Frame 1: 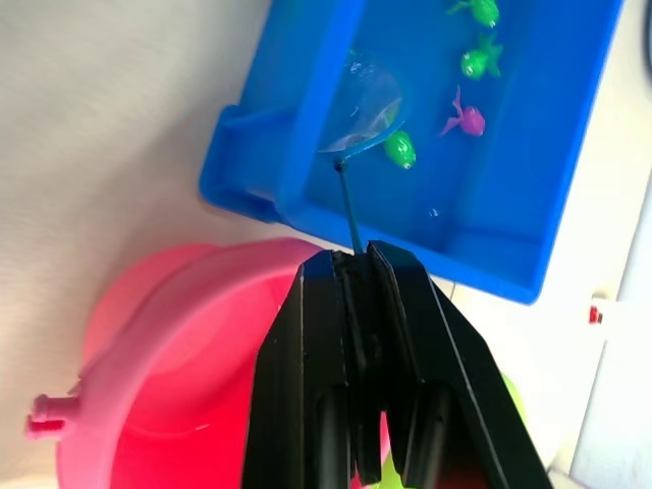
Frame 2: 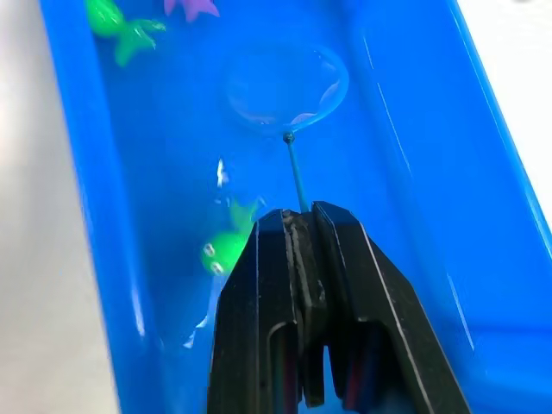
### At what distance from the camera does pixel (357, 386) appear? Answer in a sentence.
It's roughly 62 mm from the lens.

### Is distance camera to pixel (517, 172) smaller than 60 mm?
no

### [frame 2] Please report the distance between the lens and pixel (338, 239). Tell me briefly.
Close to 69 mm.

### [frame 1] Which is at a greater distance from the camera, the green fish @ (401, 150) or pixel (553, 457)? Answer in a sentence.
It would be pixel (553, 457).

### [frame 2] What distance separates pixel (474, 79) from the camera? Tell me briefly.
Roughly 148 mm.

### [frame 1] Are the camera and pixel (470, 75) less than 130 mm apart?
no

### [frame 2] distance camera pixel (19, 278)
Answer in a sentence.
It's about 121 mm away.

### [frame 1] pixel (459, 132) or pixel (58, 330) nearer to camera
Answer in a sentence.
The nearer one is pixel (58, 330).

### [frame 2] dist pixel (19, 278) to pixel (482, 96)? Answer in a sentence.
My estimate is 200 mm.

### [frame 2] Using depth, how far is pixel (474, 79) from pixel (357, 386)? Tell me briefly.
About 144 mm apart.

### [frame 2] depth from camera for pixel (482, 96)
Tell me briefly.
Looks like 146 mm.

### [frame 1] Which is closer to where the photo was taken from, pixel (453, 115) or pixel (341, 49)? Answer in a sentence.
Pixel (341, 49) is nearer the lens.

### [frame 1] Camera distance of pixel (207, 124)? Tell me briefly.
Maybe 187 mm.

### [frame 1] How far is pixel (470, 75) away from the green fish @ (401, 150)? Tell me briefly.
Straight line: 86 mm.

